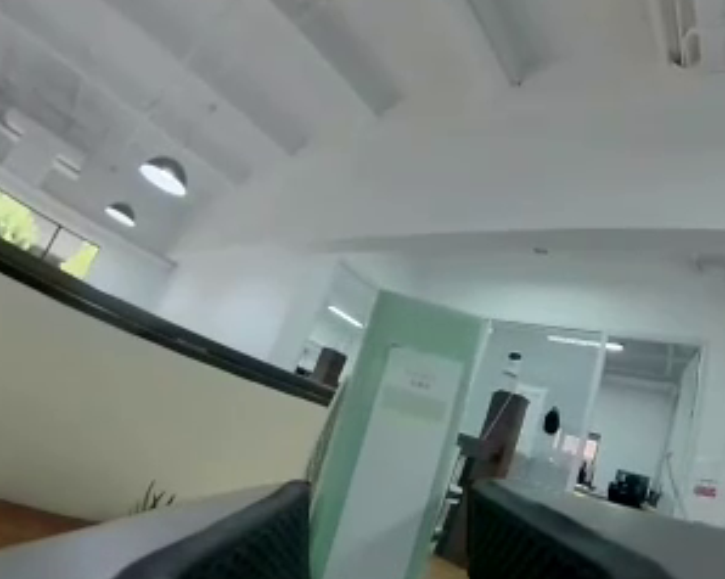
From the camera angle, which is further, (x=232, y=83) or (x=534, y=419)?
(x=232, y=83)

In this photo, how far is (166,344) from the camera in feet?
1.626

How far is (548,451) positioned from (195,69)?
5.229 m

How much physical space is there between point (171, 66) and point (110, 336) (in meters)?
4.310

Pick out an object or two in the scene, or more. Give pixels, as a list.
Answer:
- folder [388,463]

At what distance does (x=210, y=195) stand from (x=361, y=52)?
11.970 ft

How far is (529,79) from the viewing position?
7.704 ft

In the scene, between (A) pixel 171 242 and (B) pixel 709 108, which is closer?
(B) pixel 709 108

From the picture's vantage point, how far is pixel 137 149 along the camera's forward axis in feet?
16.413

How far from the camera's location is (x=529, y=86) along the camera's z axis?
232.2 centimetres

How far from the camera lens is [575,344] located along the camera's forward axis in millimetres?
3186

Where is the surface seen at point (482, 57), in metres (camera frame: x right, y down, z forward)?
(0.838, -1.689, 2.318)

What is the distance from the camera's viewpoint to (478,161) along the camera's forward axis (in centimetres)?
231.3

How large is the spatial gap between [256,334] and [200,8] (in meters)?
3.147

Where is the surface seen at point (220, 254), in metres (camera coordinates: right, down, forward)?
(-1.971, -0.493, 4.950)

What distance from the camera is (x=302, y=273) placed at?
3474 mm

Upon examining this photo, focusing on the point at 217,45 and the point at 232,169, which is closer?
the point at 217,45

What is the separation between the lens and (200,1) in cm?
273.1
